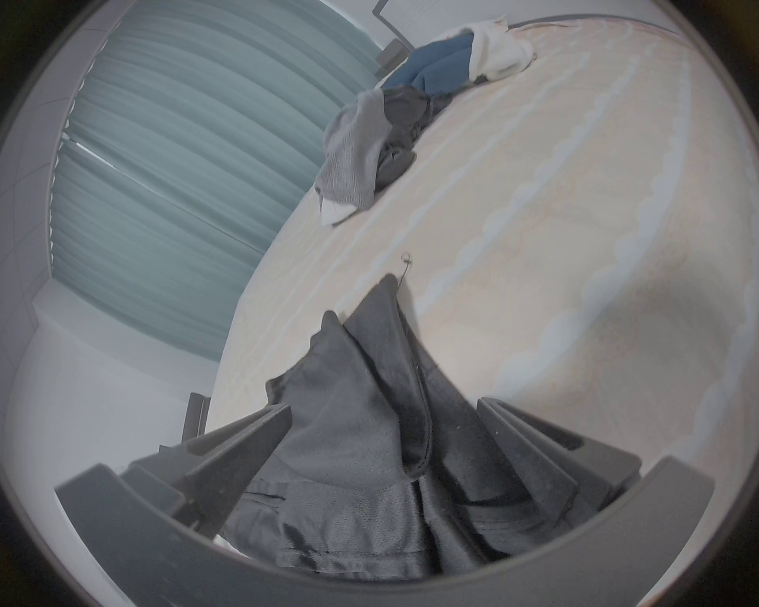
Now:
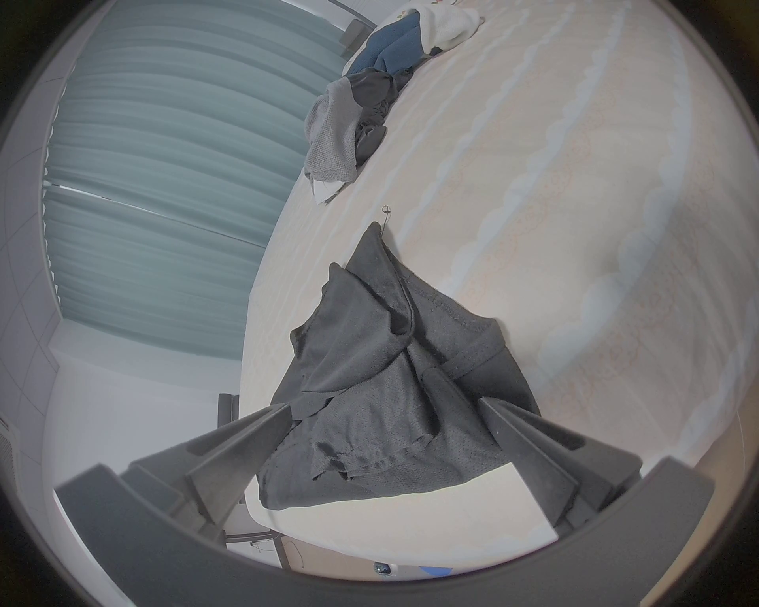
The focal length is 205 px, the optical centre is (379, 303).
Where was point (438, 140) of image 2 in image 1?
[487, 182]
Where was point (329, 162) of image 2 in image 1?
[344, 181]
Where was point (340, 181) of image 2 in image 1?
[353, 206]
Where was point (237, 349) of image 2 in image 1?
[216, 351]
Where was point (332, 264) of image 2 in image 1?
[328, 313]
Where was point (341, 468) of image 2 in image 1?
[312, 566]
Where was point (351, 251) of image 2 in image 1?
[354, 301]
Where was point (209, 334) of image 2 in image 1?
[192, 330]
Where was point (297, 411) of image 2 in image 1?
[265, 473]
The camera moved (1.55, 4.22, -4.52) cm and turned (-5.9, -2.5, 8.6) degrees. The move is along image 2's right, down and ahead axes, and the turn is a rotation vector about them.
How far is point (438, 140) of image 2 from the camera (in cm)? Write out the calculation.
Same point in image 1: (487, 182)
Lens distortion: too large to triangulate
Estimated depth ~ 16.9 cm
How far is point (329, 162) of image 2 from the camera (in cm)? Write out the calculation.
Same point in image 1: (344, 181)
Lens distortion: too large to triangulate
Estimated depth ~ 27.5 cm
